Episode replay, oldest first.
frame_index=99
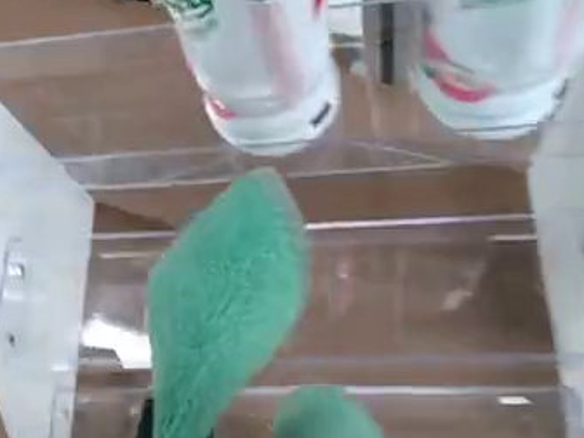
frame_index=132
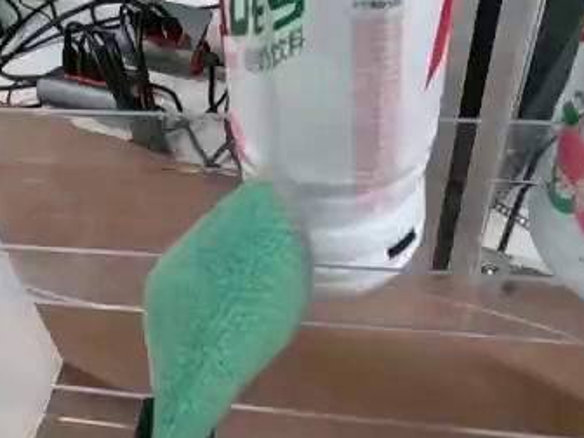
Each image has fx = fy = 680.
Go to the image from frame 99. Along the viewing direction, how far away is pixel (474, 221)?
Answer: 508 millimeters
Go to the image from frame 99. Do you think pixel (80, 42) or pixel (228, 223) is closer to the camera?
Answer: pixel (228, 223)
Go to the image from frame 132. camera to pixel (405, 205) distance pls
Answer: 212 millimeters
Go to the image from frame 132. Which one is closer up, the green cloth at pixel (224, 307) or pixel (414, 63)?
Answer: the green cloth at pixel (224, 307)
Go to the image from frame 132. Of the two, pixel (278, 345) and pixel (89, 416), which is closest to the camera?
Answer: pixel (278, 345)
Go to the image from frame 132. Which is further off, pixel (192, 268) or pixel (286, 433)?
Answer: pixel (286, 433)
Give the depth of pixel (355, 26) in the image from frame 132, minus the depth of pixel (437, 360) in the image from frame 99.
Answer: -312 millimeters
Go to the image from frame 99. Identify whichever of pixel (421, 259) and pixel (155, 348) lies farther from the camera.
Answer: pixel (421, 259)
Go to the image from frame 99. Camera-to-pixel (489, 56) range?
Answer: 263 millimeters
